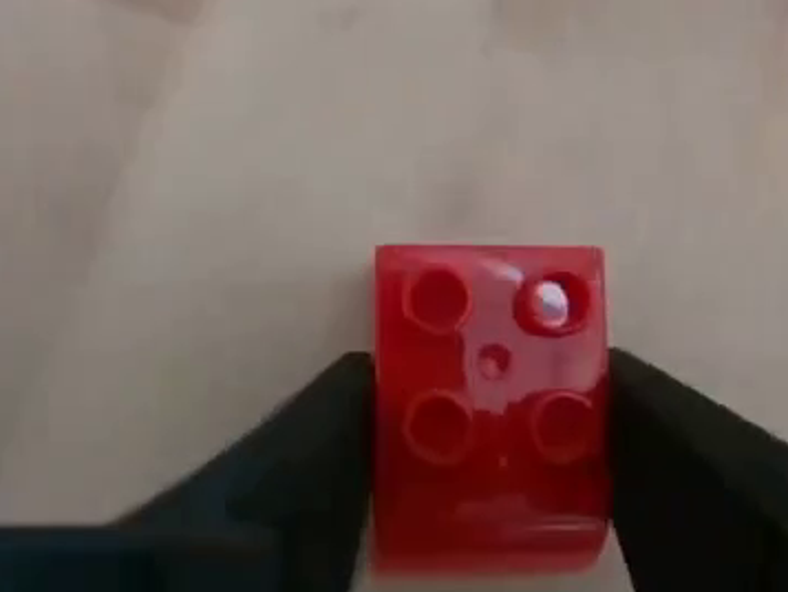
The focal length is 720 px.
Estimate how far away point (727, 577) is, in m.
0.066
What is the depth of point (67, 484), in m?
0.097
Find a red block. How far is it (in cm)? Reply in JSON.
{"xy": [493, 489], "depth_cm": 9.0}
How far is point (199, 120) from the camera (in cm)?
10.7
